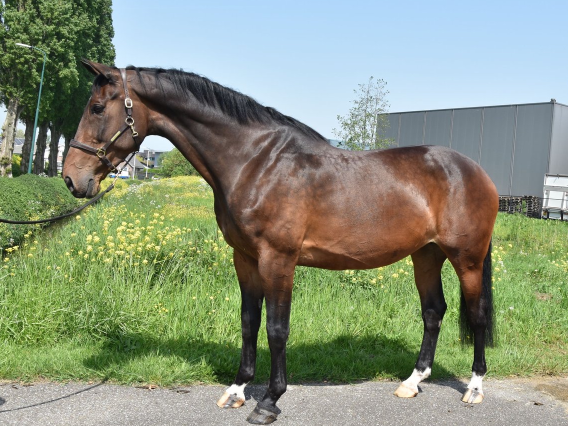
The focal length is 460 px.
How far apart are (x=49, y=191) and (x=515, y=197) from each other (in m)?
27.8

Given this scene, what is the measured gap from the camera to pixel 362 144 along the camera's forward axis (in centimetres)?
1827

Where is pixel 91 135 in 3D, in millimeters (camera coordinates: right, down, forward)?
(-1417, -573, 3423)

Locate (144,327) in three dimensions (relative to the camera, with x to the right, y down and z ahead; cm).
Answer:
(-144, 119, 482)

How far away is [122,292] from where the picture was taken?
5145 mm

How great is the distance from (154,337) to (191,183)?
25365 millimetres

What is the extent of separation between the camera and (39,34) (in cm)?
2737

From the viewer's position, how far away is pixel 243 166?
365 cm

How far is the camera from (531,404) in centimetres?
398

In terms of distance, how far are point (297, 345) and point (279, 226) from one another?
6.23ft

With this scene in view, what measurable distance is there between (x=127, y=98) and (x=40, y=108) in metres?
29.0

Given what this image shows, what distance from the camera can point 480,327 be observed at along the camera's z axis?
4.34 metres

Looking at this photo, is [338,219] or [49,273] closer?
[338,219]

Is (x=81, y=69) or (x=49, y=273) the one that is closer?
(x=49, y=273)

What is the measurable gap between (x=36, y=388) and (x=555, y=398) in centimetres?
443

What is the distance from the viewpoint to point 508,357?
16.0 feet

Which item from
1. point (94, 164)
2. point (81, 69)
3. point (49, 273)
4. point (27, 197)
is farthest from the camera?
point (81, 69)

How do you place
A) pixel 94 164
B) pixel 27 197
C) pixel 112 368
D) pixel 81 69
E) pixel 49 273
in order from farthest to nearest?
pixel 81 69
pixel 27 197
pixel 49 273
pixel 112 368
pixel 94 164

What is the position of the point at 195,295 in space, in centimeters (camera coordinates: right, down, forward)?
(-104, 97, 547)

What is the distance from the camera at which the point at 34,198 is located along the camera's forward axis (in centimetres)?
1308

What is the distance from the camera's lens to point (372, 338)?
522 cm

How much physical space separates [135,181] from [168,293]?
38.6m
